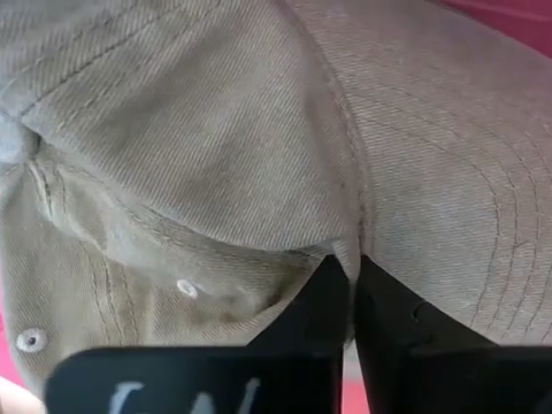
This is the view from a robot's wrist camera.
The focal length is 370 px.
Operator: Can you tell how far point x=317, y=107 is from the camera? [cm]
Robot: Roughly 10.5 cm.
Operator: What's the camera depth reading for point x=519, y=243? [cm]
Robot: About 10.5 cm from the camera.
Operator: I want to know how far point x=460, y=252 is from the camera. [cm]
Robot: I'd estimate 11.0 cm.
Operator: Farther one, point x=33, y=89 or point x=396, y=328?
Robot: The more distant is point x=33, y=89.
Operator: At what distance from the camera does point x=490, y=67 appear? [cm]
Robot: 9.6 cm from the camera.
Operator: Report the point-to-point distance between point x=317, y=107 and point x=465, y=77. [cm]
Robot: About 4.1 cm.
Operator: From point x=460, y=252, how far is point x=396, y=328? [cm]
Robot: Just about 5.9 cm.
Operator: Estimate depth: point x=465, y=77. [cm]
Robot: Close to 9.8 cm.
